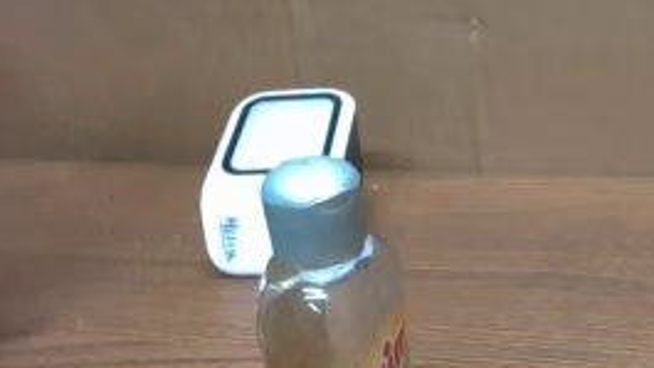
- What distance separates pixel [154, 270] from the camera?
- Somewhere near 57.5 centimetres.
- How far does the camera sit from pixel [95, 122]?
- Somewhere near 79.0 centimetres.
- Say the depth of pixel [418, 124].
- Close to 65.2 centimetres.
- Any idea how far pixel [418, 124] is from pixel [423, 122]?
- Best guess: 0.5 centimetres.
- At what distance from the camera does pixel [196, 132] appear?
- It's about 74.6 centimetres away.
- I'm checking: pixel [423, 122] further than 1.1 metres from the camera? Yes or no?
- No
